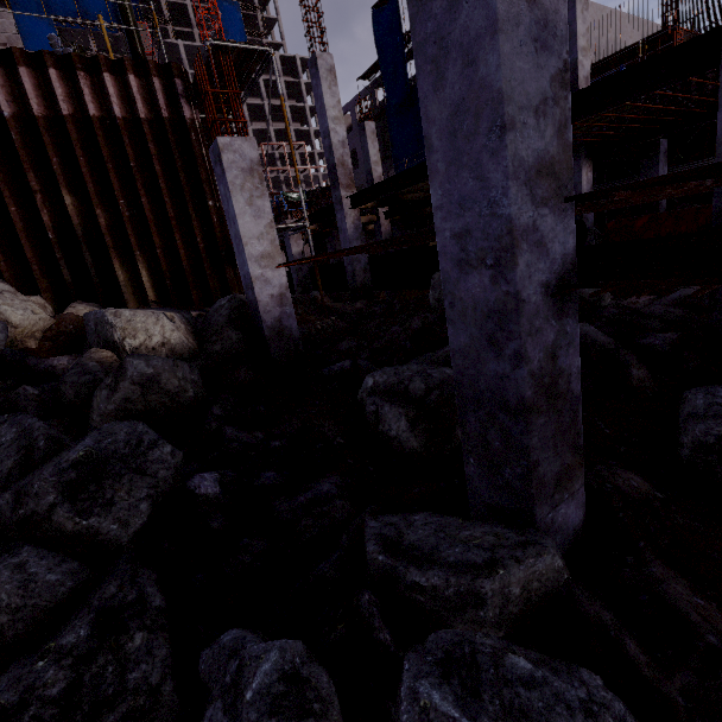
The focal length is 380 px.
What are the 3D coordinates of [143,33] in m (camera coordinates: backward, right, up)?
(-54.09, -31.16, 47.00)

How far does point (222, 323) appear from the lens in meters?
7.06

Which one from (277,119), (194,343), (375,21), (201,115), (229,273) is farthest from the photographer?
(277,119)

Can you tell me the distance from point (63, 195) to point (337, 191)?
7298 millimetres

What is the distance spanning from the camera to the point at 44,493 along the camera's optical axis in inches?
107

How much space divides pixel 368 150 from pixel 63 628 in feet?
65.2

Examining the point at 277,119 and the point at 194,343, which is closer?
the point at 194,343

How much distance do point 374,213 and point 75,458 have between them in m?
18.4

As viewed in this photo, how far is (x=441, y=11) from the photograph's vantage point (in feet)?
6.66

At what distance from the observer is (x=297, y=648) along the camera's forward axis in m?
1.71

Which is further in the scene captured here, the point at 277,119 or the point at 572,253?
the point at 277,119

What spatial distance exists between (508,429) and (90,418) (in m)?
4.90

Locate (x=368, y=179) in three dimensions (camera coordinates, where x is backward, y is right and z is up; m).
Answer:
(-18.79, 0.41, 9.07)

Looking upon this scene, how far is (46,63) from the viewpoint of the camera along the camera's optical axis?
8.00 metres

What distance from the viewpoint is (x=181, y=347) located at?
6.39m

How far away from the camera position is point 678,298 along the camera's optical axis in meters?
7.25

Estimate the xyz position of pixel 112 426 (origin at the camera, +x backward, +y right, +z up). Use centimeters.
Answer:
(-344, -222, -58)

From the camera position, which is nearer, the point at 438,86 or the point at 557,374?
the point at 438,86

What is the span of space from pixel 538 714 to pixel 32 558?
9.41ft

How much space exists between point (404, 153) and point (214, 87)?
29166 millimetres

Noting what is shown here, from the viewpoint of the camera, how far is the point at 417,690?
140cm

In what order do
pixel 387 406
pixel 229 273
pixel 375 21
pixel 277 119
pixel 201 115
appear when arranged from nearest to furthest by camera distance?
pixel 387 406 → pixel 229 273 → pixel 201 115 → pixel 375 21 → pixel 277 119

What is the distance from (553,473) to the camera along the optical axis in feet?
8.50
